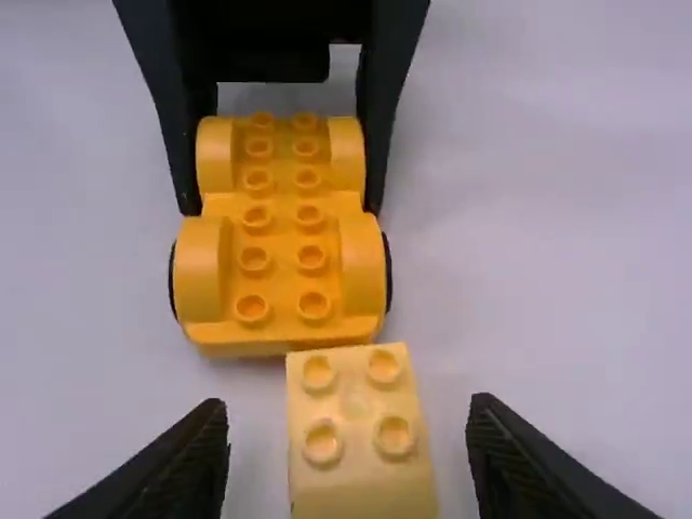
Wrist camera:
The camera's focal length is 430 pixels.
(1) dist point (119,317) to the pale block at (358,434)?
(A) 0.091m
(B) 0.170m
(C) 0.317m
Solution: (A) 0.091m
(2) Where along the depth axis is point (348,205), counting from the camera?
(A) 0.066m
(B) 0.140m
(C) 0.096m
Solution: (B) 0.140m
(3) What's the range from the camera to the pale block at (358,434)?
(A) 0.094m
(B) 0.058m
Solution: (A) 0.094m
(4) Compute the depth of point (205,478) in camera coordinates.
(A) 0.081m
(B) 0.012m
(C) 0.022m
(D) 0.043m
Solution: (A) 0.081m
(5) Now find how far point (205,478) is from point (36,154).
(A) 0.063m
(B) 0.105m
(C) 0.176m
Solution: (C) 0.176m
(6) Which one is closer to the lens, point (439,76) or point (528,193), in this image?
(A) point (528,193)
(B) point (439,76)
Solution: (A) point (528,193)
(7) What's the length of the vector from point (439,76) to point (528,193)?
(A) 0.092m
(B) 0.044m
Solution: (A) 0.092m
